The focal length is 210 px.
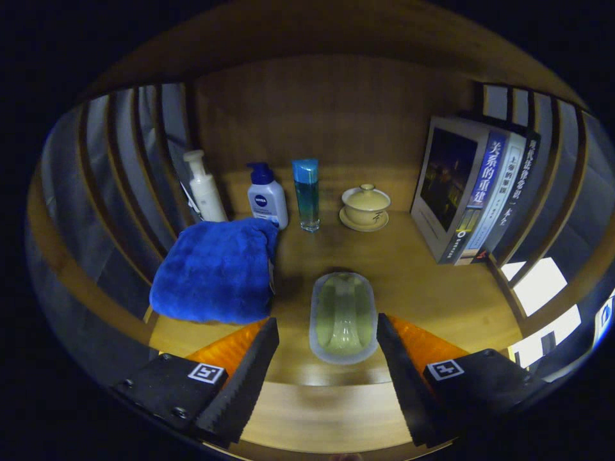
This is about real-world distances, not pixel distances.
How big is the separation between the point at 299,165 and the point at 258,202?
109mm

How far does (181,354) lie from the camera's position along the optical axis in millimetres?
195

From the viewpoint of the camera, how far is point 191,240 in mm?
292

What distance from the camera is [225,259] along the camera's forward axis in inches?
10.27

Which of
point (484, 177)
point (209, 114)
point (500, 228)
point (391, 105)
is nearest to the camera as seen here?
point (484, 177)

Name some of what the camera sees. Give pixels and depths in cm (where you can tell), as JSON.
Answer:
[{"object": "blue cap", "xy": [261, 174], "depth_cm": 32.8}, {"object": "pale green oval case", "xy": [343, 318], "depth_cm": 18.8}, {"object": "clear blue bottle", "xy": [306, 194]}, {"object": "folded blue towel", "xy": [214, 269], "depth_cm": 24.8}, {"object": "wooden countertop", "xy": [425, 288], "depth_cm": 26.4}, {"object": "white pump bottle", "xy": [205, 187], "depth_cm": 33.5}]

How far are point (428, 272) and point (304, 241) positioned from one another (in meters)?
0.222

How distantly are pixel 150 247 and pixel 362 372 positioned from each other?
0.343 metres

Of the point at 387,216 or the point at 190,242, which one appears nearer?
the point at 190,242

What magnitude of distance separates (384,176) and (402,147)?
7.8cm

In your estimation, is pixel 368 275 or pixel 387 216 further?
pixel 387 216

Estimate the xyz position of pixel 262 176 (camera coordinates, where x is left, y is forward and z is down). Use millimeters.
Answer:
(75, 329, -102)

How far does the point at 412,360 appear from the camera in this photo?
0.074 m

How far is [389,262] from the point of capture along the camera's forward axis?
1.042ft

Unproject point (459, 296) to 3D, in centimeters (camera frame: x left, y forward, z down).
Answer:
(-22.6, 23.9, 11.3)

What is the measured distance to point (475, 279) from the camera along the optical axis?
0.258m

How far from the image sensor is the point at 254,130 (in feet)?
1.105

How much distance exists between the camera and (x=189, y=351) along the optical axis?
7.89 inches
